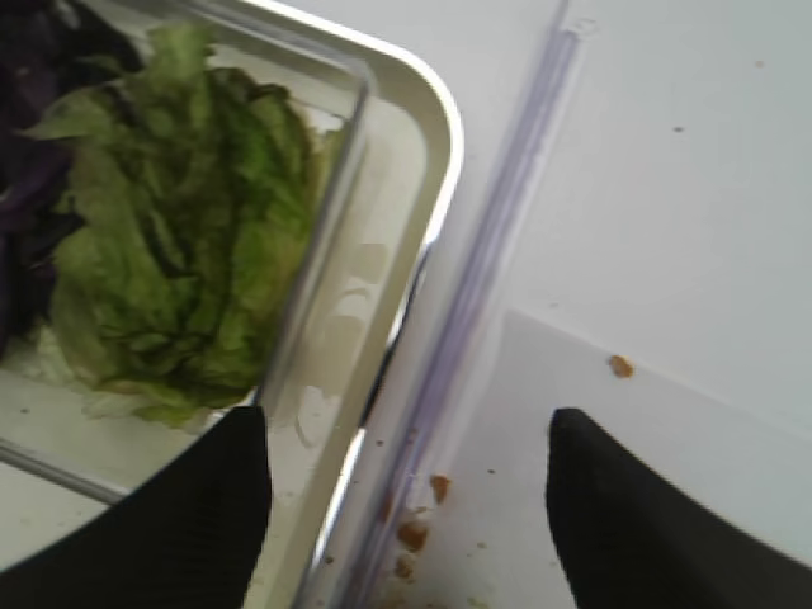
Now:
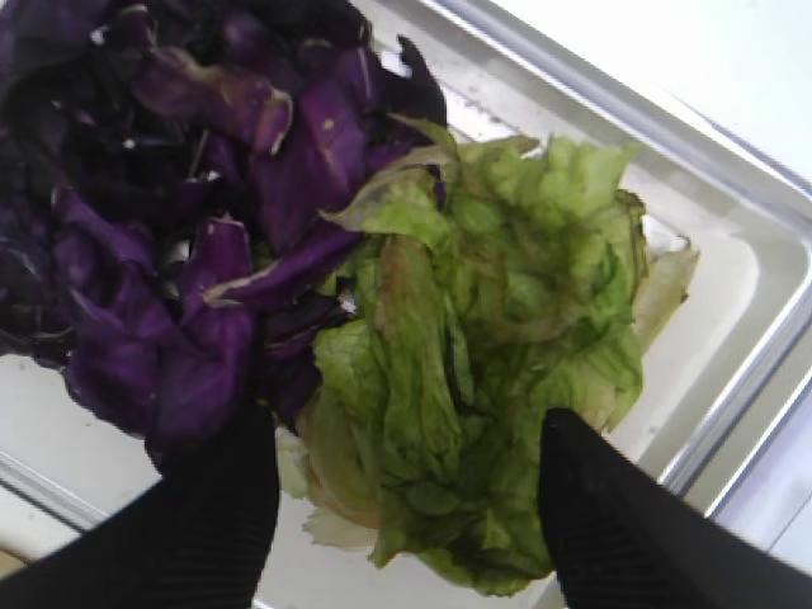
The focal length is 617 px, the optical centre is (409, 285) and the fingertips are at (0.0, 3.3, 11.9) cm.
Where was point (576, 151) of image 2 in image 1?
[164, 33]
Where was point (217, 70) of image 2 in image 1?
out of view
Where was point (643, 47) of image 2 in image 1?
out of view
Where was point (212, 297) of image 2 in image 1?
out of view
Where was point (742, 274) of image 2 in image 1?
[410, 145]
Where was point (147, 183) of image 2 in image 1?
out of view
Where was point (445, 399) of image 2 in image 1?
[149, 264]
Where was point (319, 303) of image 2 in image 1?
[61, 223]
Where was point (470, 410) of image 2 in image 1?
[181, 274]
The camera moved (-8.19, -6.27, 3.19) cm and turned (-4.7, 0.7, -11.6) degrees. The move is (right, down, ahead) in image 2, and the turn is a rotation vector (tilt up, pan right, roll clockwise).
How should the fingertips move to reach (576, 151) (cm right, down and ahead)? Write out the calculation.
Match in image 1: (164, 33)
Lens distortion: small
Without the rotation = (164, 33) rotated by (4.7, -0.7, 11.6) degrees = (209, -77)
Disparity in x = 209 - 576 = -367 px
Pixels from centre = 209 - 409 = -200 px
Depth = (focal length × move right - pixels from centre × move ahead) / disparity = (617 × (-8.19) - (-200) × 3.19) / (-367) = (-5053.23 - (-638)) / (-367) = -4415.23 / (-367) = 12.0 cm
Right of the camera = (x - centre x) × depth / focal length = (576 - 409) × 12.0 / 617 = 3.2 cm
Down from the camera = (y - centre y) × depth / focal length = (151 - 285) × 12.0 / 617 = -2.6 cm
From the fingertips = (right, down, depth) - fingertips = (3.2, -2.6, 12.0) - (0.0, 3.3, 11.9) = (3.2, -5.9, 0.1) cm
Between the fingers? no
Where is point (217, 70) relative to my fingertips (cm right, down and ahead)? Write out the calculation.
Match in image 1: out of view, so can't triangulate
Depth by eye ≈ 14.6 cm
Right of the camera = (x - centre x) × depth / focal length = (217 - 409) × 14.6 / 617 = -4.5 cm
Down from the camera = (y - centre y) × depth / focal length = (70 - 285) × 14.6 / 617 = -5.1 cm
From the fingertips = (right, down, depth) - fingertips = (-4.5, -5.1, 14.6) - (0.0, 3.3, 11.9) = (-4.5, -8.4, 2.7) cm
Between the fingers? no
